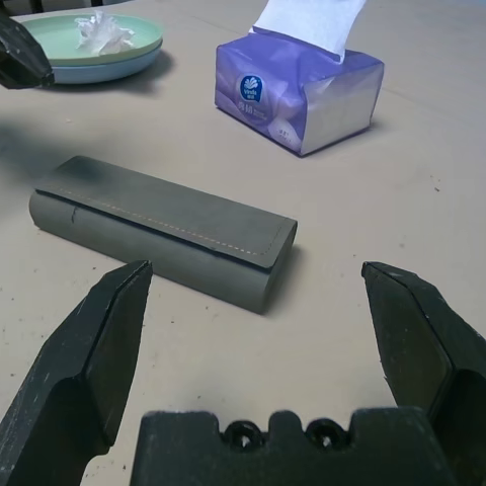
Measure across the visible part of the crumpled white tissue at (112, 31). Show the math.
True span ≈ 4.9 cm
Edges: (81, 35), (130, 30)
Span in pixels = √((130 - 81)² + (35 - 30)²) = 49 px
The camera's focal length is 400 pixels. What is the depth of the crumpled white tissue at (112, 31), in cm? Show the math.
Distance from the camera = focal length · true span / span in pixels = 400 · 4.9 / 49 = 40.0 cm
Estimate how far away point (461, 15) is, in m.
0.795
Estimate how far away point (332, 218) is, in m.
0.271
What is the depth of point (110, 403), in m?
0.087
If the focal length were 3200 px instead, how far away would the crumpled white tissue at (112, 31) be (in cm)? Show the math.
Distance from the camera = focal length · true span / span in pixels = 3200 · 4.9 / 49 = 320.0 cm
